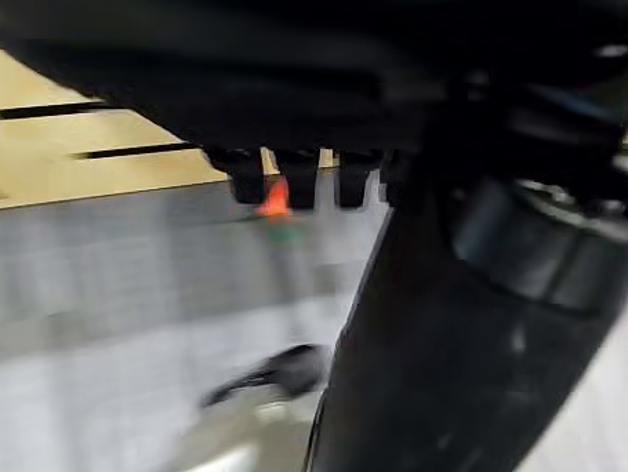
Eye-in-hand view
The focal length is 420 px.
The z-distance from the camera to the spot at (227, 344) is twenty-four inches.
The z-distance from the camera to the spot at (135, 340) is twenty-three inches.
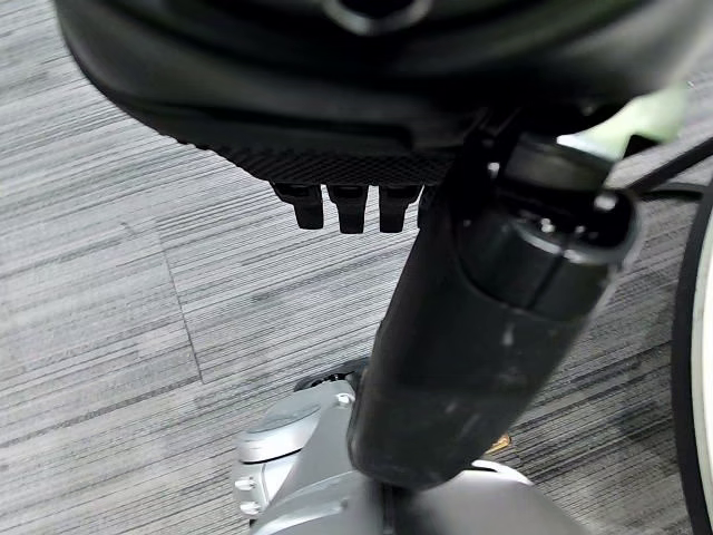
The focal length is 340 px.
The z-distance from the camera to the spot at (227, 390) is twenty-three inches.
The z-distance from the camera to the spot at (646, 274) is twenty-six inches.
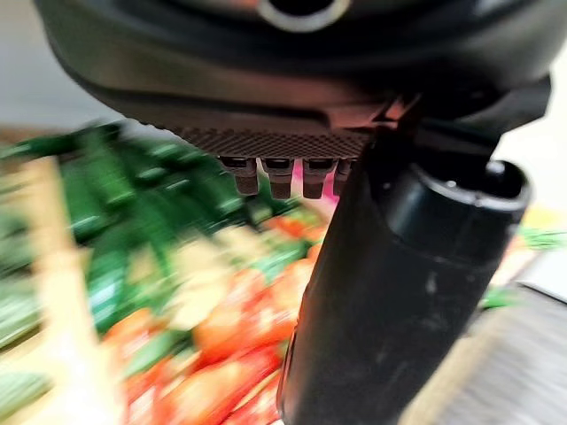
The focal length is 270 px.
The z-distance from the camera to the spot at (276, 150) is three inches.
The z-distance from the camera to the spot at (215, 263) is twelve inches.
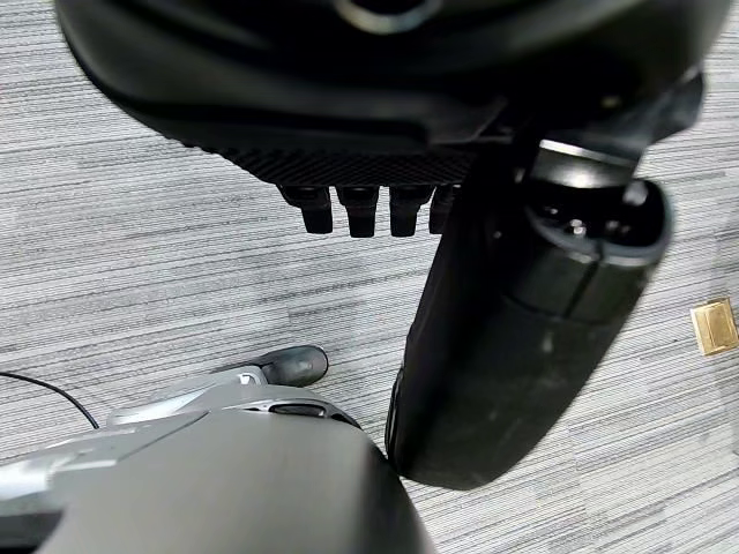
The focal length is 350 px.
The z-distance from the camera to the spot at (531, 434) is three inches.
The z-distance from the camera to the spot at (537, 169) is two inches.
